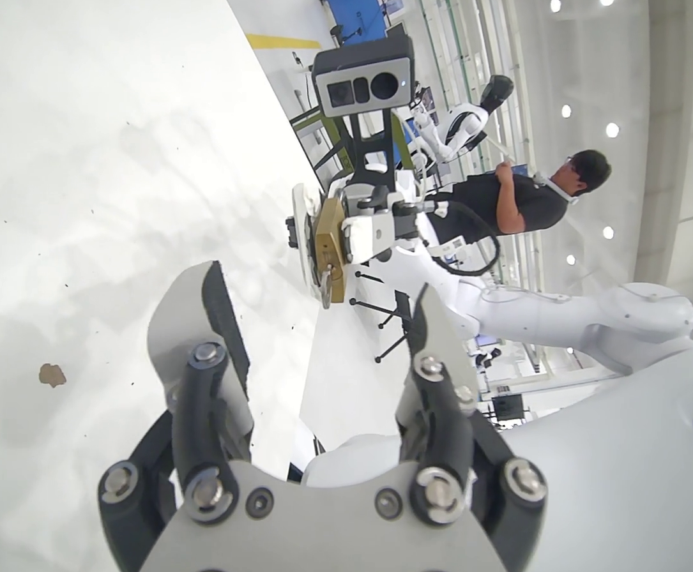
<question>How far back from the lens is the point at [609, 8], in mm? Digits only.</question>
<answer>3596</answer>
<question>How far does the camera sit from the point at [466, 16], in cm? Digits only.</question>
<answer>458.5</answer>
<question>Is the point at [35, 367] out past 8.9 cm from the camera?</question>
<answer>yes</answer>
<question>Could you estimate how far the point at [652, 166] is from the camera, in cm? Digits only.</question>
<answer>417.4</answer>
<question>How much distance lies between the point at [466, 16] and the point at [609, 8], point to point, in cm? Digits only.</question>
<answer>190.0</answer>
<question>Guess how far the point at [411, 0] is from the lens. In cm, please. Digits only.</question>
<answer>458.5</answer>
